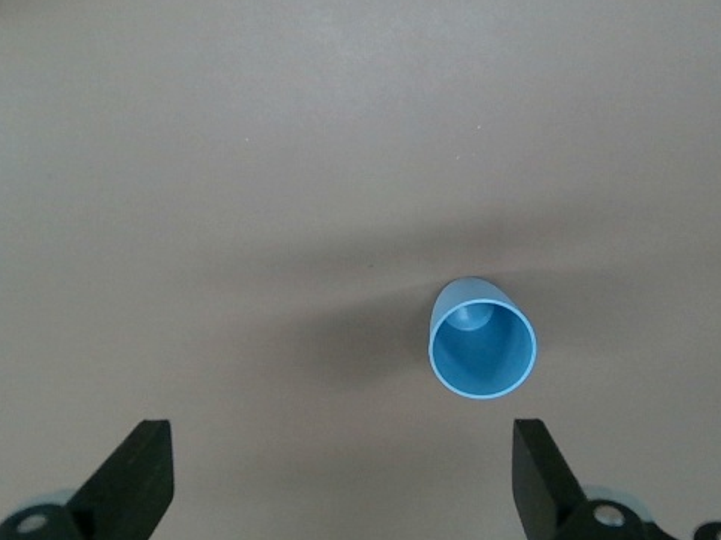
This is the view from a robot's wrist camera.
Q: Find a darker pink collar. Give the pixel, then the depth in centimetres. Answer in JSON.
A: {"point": null, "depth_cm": null}
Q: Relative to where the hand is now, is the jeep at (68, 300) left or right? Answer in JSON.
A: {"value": null}
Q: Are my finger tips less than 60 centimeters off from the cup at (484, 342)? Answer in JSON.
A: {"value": true}
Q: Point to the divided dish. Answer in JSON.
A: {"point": null}
